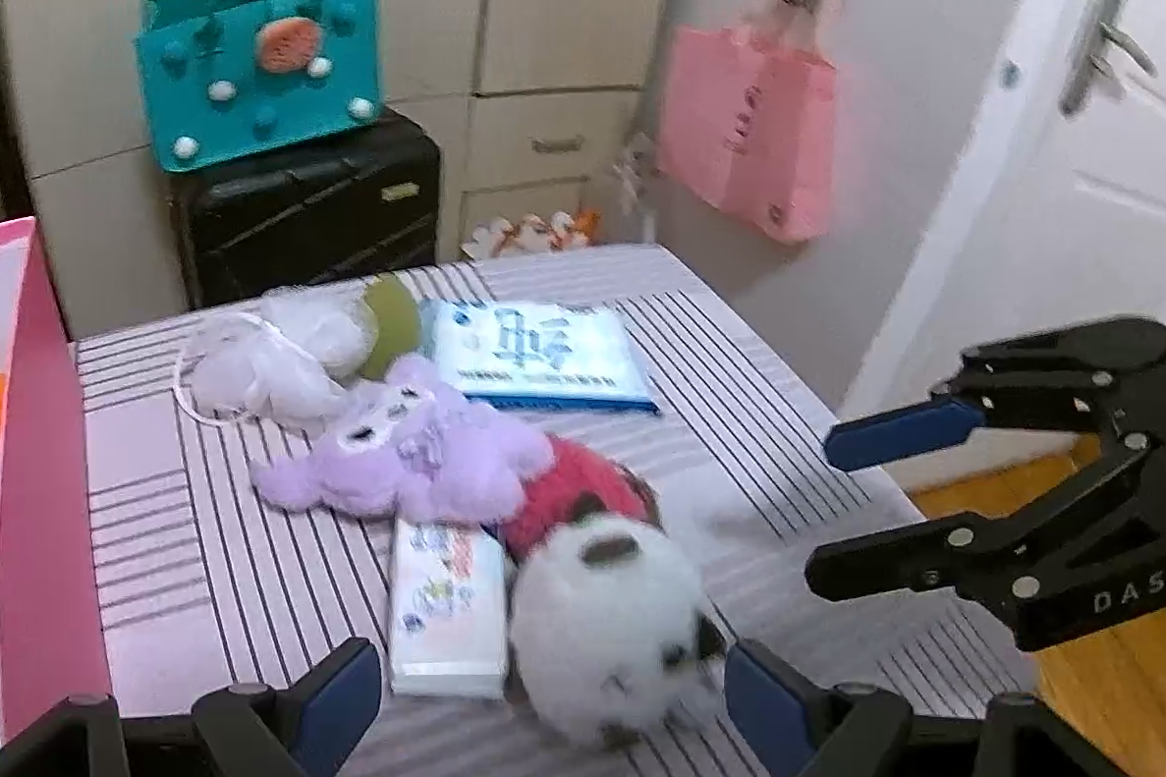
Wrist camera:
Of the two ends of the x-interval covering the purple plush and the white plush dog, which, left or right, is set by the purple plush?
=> Left
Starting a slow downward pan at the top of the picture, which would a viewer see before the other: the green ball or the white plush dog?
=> The green ball
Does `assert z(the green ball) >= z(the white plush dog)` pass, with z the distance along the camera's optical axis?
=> Yes
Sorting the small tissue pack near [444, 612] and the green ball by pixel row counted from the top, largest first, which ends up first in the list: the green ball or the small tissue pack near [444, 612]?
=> The small tissue pack
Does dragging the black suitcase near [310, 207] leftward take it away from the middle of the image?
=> Yes
